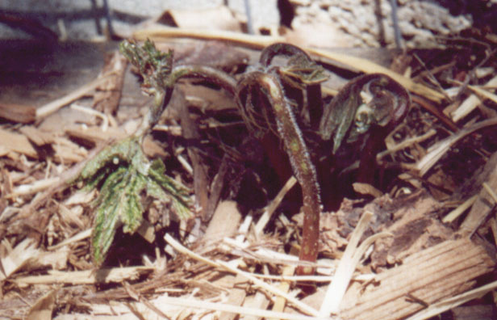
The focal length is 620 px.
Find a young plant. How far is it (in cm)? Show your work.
Location: (280, 113)
Endpoints: (269, 47), (312, 270)
Size in the image = √((312 - 269)² + (270 - 47)²) = 227 px
Actual size ≈ 10.3 cm
Depth = focal length · actual size / size in the image = 620 · 10.3 / 227 = 28.1 cm
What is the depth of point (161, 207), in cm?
33.5
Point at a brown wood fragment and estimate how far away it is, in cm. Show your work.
Location: (194, 151)
Endpoints: (177, 90), (203, 214)
Size in the image = √((203 - 177)² + (214 - 90)²) = 127 px
Actual size ≈ 7.2 cm
Depth = focal length · actual size / size in the image = 620 · 7.2 / 127 = 35.1 cm
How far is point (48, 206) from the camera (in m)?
0.346
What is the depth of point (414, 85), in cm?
37.5
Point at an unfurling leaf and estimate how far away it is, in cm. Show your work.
Location: (127, 192)
Endpoints: (91, 250), (156, 160)
Size in the image = √((156 - 91)² + (250 - 160)²) = 111 px
Actual size ≈ 5.2 cm
Depth = focal length · actual size / size in the image = 620 · 5.2 / 111 = 29.0 cm
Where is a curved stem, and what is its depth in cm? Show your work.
Location: (295, 161)
Endpoints: (269, 75), (311, 271)
Size in the image = √((311 - 269)² + (271 - 75)²) = 200 px
Actual size ≈ 8.9 cm
Depth = focal length · actual size / size in the image = 620 · 8.9 / 200 = 27.6 cm
